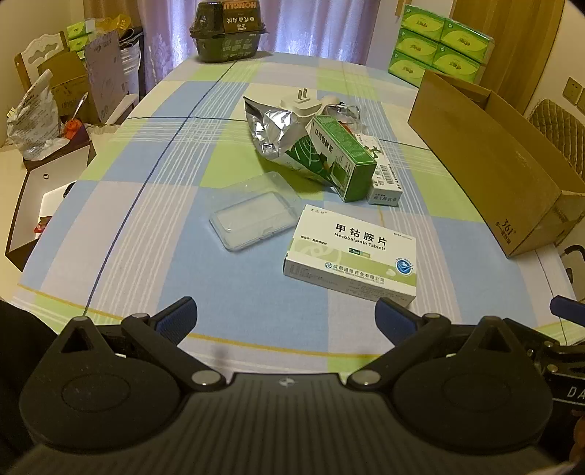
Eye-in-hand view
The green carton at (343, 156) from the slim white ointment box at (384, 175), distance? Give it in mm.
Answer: Straight-line distance, the green carton at (343, 156) to the slim white ointment box at (384, 175): 64 millimetres.
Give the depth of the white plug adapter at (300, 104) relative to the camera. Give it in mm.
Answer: The distance between the lens and the white plug adapter at (300, 104) is 418 millimetres.
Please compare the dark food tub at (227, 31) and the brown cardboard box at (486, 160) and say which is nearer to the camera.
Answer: Between the dark food tub at (227, 31) and the brown cardboard box at (486, 160), the one more in the foreground is the brown cardboard box.
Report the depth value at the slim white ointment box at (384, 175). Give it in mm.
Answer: The depth of the slim white ointment box at (384, 175) is 320 millimetres.
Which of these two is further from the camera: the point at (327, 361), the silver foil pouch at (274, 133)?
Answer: Seen from the camera, of the point at (327, 361) and the silver foil pouch at (274, 133) the further one is the silver foil pouch at (274, 133).
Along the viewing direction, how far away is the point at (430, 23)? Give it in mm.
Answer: The distance between the camera and the point at (430, 23) comes out to 508 millimetres.
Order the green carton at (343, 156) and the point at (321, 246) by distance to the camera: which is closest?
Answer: Of the green carton at (343, 156) and the point at (321, 246), the one in front from the camera's view is the point at (321, 246).
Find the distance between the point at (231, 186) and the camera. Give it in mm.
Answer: The range from the camera to the point at (231, 186) is 316 millimetres.
